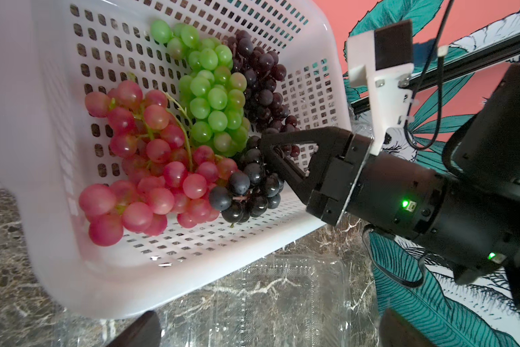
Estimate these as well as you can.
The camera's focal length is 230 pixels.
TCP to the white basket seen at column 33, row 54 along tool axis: 0.043 metres
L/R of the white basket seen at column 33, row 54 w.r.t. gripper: left
